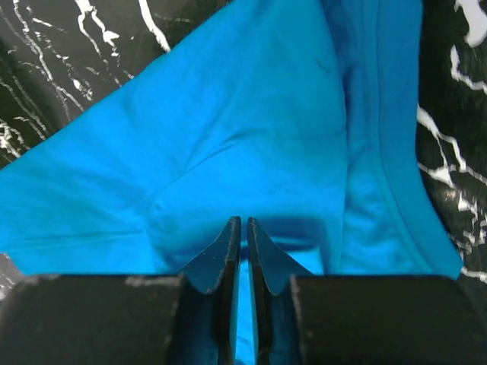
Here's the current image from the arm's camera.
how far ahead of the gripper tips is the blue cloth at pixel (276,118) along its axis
Around 5 centimeters to go.
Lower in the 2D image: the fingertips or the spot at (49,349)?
The spot at (49,349) is lower in the 2D image.
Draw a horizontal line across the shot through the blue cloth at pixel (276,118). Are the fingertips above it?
No.
